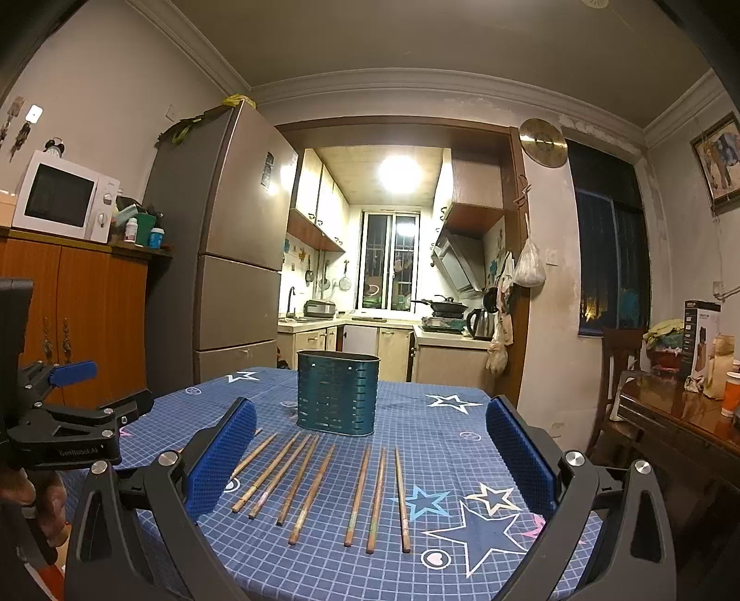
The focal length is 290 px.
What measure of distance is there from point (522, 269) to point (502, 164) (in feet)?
2.679

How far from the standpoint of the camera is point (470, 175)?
1.656 m

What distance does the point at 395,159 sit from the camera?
2.346 metres

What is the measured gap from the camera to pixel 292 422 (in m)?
0.506

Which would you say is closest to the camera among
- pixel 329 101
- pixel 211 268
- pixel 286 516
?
pixel 286 516

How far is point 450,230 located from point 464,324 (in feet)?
2.594

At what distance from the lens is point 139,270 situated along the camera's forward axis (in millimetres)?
800

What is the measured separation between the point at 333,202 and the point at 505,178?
1.906 metres

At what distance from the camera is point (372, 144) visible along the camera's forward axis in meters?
1.709

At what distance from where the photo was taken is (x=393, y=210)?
3683mm

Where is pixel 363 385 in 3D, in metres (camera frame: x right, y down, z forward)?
(-0.008, 0.120, 0.477)

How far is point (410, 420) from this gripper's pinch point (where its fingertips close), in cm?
47.8

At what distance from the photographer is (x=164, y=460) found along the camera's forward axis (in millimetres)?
63

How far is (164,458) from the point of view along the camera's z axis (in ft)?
0.208

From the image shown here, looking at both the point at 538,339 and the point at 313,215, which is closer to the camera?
the point at 538,339

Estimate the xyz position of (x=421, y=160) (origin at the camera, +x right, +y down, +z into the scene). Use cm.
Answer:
(48.5, -142.4, 231.5)

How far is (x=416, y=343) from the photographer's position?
1.766 m

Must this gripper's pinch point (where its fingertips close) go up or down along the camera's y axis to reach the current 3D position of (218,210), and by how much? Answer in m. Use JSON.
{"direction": "up", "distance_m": 0.428}

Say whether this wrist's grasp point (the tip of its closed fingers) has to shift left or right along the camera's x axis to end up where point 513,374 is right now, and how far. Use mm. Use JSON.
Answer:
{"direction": "right", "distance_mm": 797}

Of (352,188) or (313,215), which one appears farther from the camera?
(352,188)

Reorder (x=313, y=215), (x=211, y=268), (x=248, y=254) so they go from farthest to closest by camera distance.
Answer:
(x=313, y=215)
(x=248, y=254)
(x=211, y=268)

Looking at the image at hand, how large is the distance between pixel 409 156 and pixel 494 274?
4.255 ft

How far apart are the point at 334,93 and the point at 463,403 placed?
1973mm

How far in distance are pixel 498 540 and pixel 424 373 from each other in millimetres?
1537

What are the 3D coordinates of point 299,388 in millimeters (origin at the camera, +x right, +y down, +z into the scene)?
(-125, 132, 497)

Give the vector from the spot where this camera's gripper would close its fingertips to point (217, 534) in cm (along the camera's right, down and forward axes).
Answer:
(-14.7, 17.5, 5.6)

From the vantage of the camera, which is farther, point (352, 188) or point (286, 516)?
point (352, 188)
